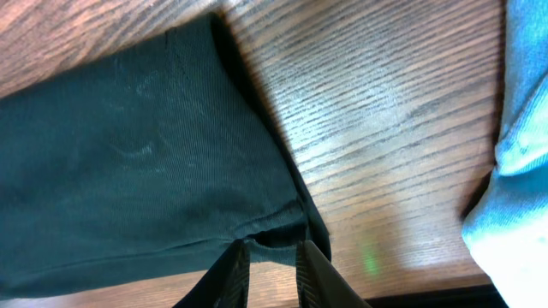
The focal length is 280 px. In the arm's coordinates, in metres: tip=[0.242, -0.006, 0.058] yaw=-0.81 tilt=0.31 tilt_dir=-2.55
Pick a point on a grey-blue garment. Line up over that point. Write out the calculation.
Grey-blue garment: at (505, 230)
Going straight down, the gripper lands at: (278, 148)
Error right in the image ≈ 0.115 m
Error up in the image ≈ -0.033 m
Image right, in the arm's axes = (cos(yaw), sin(yaw)) = (cos(-0.81), sin(-0.81)) = (0.689, -0.724)
Image up, in the arm's axes = (-sin(yaw), cos(yaw)) = (0.724, 0.689)
Move = error right × image right + error up × image up = 0.115 × (0.689, -0.724) + (-0.033) × (0.724, 0.689) = (0.055, -0.106) m
New position = tip + move = (0.242, -0.006) + (0.055, -0.106) = (0.297, -0.112) m
Distance to move = √(0.055² + (-0.106)²) = 0.119 m
Lined up before moving (within 0.02 m)? 0.119 ≥ 0.02, so no
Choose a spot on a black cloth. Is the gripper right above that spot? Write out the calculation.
Black cloth: at (149, 174)
Going straight down, the gripper lands at: (278, 148)
Error right in the image ≈ -0.070 m
Error up in the image ≈ -0.019 m
Image right, in the arm's axes = (cos(yaw), sin(yaw)) = (cos(-0.81), sin(-0.81)) = (0.689, -0.724)
Image up, in the arm's axes = (-sin(yaw), cos(yaw)) = (0.724, 0.689)
Move = error right × image right + error up × image up = -0.070 × (0.689, -0.724) + (-0.019) × (0.724, 0.689) = (-0.062, 0.038) m
New position = tip + move = (0.242, -0.006) + (-0.062, 0.038) = (0.180, 0.032) m
Distance to move = √((-0.062)² + 0.038²) = 0.073 m
Lined up (within 0.02 m)? 0.073 ≥ 0.02, so no
